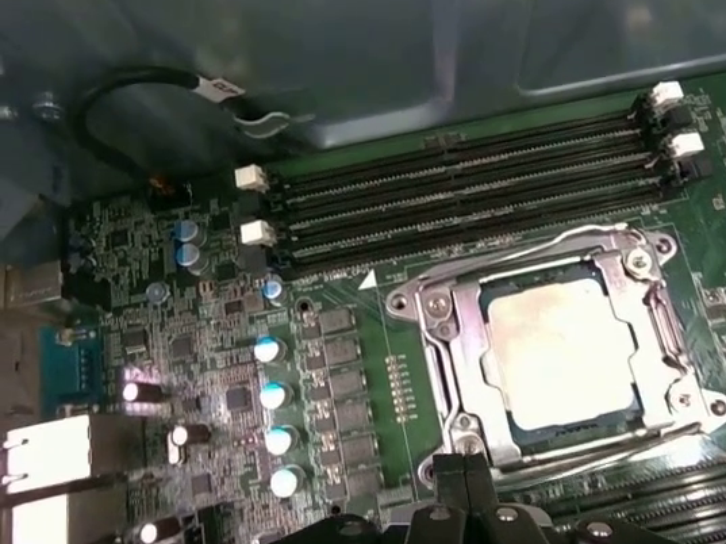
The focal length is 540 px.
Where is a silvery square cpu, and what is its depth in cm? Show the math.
Pixel: (557, 347)
Edges: (485, 369), (633, 338)
Apparent span = √((633 − 485)² + (369 − 338)²) = 151 px
True span ≈ 4.9 cm
Depth = focal length × true span ÷ apparent span = 540 × 4.9 ÷ 151 = 17.5 cm
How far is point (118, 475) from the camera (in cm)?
16.1
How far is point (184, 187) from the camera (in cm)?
19.7
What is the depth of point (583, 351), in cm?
17.0
